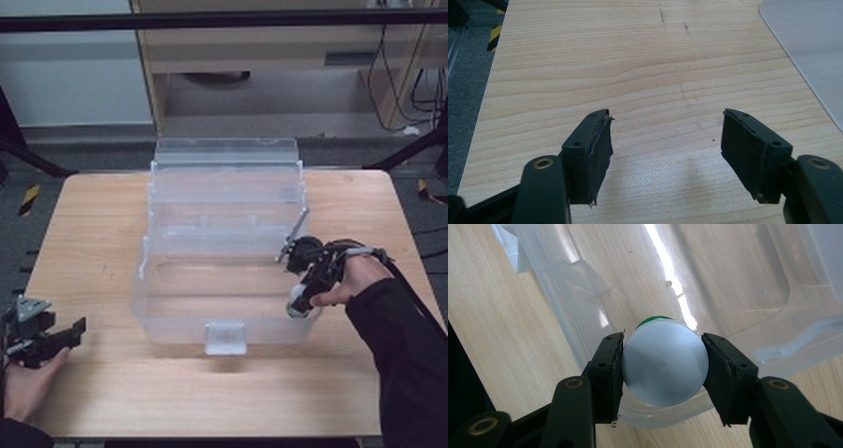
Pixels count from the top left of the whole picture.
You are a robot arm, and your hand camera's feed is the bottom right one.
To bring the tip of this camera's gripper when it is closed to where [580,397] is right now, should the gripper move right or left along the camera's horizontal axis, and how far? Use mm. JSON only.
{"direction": "left", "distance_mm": 28}

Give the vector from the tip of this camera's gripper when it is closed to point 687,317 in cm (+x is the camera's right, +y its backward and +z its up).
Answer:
(3.3, -9.0, 2.4)

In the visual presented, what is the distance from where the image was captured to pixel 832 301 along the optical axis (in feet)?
0.655

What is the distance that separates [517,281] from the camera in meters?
0.203

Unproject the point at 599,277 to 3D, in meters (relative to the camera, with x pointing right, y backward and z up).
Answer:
(-0.045, -0.201, 0.058)

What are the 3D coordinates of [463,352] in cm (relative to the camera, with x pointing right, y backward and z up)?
(-24.7, -27.4, -2.3)

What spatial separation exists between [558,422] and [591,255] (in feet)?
0.596

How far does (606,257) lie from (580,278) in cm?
3.3

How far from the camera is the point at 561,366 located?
0.209m

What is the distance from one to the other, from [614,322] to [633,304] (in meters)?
0.026

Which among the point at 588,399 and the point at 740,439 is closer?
the point at 588,399

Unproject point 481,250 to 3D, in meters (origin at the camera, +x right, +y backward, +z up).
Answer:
(-0.163, -0.201, 0.085)

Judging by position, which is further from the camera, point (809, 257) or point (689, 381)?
point (809, 257)

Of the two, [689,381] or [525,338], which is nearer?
[689,381]

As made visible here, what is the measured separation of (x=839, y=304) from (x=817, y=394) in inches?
3.63

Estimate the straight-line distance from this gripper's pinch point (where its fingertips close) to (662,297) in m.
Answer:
0.100

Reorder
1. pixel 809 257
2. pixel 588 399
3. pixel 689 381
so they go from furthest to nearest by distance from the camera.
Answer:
1. pixel 809 257
2. pixel 689 381
3. pixel 588 399

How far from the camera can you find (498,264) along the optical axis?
202 mm

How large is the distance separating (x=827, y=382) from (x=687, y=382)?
209 mm

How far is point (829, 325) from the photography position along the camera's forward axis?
201mm

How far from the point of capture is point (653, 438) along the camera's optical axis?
212 mm

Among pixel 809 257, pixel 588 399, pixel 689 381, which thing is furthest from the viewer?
pixel 809 257

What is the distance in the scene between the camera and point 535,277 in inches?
7.96

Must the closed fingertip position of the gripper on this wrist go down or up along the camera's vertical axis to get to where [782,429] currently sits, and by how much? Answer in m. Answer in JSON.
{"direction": "down", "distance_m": 0.017}

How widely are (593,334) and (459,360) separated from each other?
0.211m

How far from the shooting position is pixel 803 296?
0.199 meters

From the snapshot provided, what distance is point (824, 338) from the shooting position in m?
0.202
